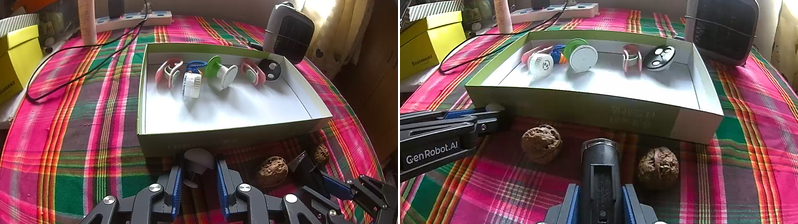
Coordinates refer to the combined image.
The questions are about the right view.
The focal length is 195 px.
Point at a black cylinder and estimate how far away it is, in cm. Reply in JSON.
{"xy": [600, 181], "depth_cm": 11.2}
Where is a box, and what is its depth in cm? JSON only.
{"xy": [593, 112], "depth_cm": 15.4}
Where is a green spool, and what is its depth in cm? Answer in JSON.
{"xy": [581, 55], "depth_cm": 20.6}
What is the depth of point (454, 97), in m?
0.22
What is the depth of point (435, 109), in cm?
20.4
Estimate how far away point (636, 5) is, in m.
0.50
